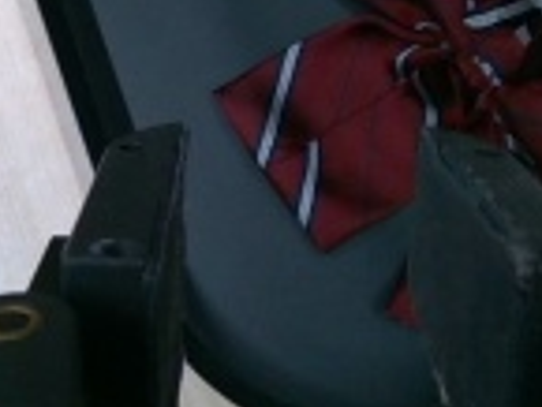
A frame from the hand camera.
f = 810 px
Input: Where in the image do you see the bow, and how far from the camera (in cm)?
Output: column 476, row 106, 23.3cm
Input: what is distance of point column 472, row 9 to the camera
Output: 21.9cm
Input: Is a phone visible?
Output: no
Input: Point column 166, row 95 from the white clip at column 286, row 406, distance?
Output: This photo doesn't show any white clip.
